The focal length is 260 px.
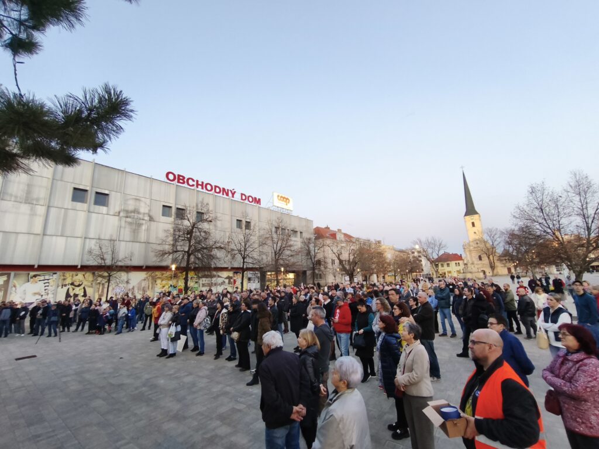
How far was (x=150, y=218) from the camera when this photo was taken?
30.3m

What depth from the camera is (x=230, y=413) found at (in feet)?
17.2

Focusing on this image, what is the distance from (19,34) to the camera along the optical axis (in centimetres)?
466

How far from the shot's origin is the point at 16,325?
639 inches

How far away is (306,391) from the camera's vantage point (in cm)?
332

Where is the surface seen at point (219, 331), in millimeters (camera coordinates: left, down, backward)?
(2992, 3993, -9594)

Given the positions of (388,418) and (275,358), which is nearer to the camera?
(275,358)

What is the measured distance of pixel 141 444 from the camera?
433 cm

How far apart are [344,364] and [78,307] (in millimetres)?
22005

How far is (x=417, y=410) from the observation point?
349cm

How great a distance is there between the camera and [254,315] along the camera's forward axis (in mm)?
7926

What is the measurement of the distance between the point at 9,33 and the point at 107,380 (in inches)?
327

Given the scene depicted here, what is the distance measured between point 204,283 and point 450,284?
27808 millimetres

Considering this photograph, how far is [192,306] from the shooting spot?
1062cm

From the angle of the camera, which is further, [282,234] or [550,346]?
[282,234]

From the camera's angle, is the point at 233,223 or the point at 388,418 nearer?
the point at 388,418

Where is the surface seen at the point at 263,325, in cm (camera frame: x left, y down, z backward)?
(93, 262, -665)

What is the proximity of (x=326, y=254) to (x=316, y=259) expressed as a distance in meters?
4.15

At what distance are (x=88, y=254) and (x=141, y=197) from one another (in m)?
8.03

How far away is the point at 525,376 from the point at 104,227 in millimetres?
32845

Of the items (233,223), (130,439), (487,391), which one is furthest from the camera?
(233,223)

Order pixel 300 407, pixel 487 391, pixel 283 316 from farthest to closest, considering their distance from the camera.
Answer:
pixel 283 316
pixel 300 407
pixel 487 391

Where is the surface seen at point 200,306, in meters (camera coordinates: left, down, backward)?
(4.11, 3.38, -10.70)
